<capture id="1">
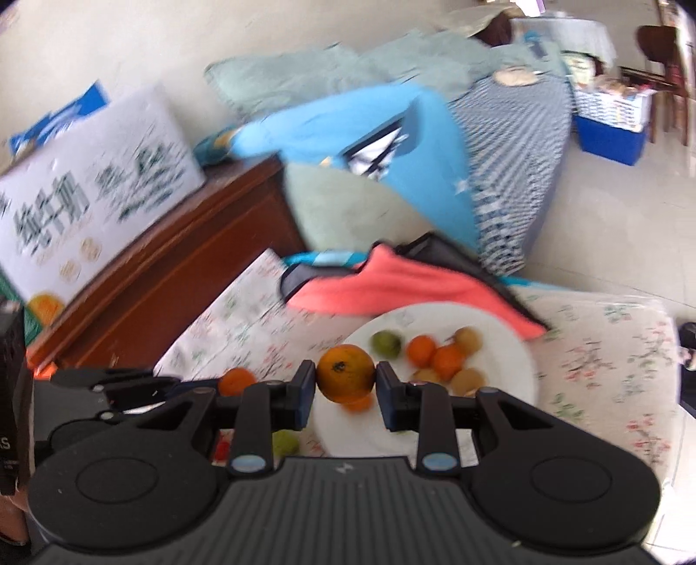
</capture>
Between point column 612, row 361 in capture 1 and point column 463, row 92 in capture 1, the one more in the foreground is point column 612, row 361 in capture 1.
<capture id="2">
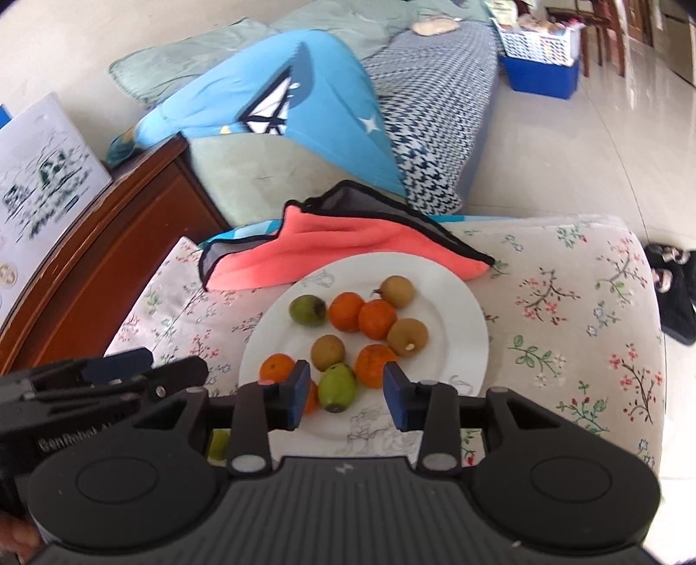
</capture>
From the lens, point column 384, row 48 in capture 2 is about 99cm away.
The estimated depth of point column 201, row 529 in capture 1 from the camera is 4cm.
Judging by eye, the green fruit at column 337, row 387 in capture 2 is 22cm from the camera.
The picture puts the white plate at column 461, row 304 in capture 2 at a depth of 24cm.
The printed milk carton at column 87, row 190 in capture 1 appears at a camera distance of 32cm.
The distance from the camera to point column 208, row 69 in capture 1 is 65cm.
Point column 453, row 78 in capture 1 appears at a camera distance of 103cm.
